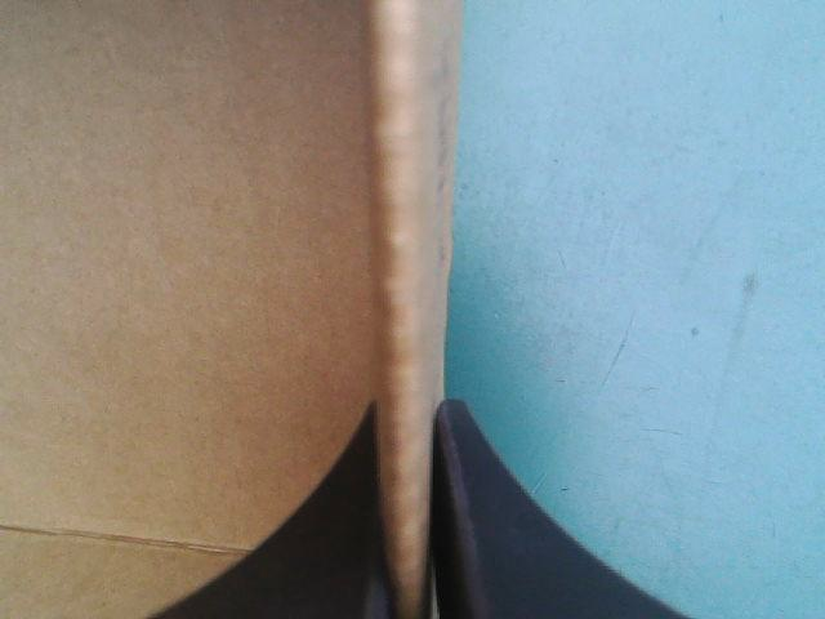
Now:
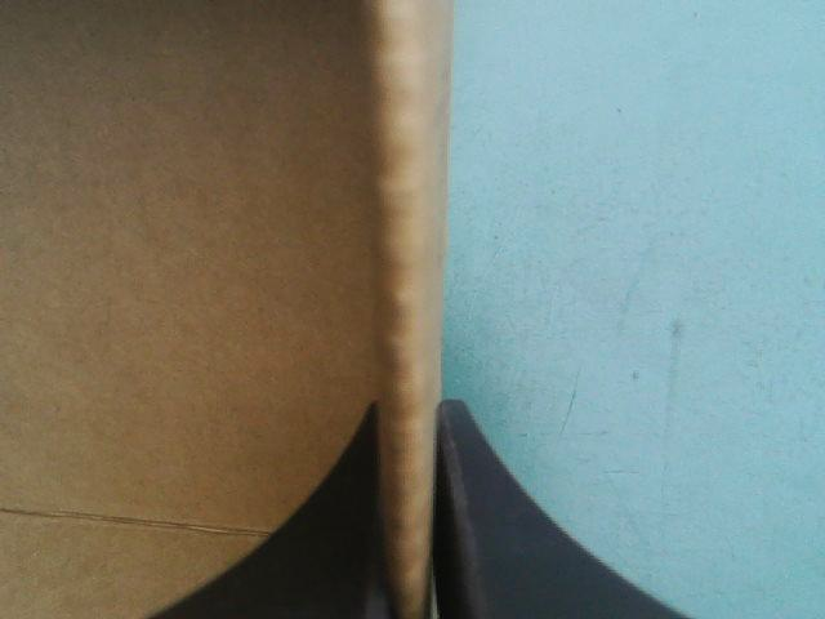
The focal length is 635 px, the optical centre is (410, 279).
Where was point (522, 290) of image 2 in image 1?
[579, 224]
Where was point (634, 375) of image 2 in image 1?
[694, 330]
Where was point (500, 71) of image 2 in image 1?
out of view
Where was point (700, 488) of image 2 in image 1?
[749, 458]
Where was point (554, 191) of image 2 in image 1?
[631, 111]
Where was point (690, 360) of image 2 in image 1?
[760, 320]
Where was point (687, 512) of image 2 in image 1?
[730, 482]
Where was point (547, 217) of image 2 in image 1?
[618, 141]
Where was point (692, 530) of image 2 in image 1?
[733, 501]
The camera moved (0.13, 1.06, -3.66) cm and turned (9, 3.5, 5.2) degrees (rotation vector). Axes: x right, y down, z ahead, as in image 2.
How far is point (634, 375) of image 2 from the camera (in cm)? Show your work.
Same point in image 1: (694, 330)
Lens distortion: small
With the camera's turn undone = (694, 330) rotated by (-9, -3.5, -5.2) degrees = (662, 405)
Disparity in y = 405 - 375 = 30 px
Pixels from centre = 405 - 279 = 126 px
Depth = (focal length * move down - pixels from centre * move ahead) / disparity = (635 * 1.06 - 126 * (-3.66)) / 30 = (673.1 - (-461.16)) / 30 = 1134.26 / 30 = 37.8 cm
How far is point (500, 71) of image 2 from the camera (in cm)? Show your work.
Same point in image 1: out of view, so can't triangulate
Depth: about 43.5 cm
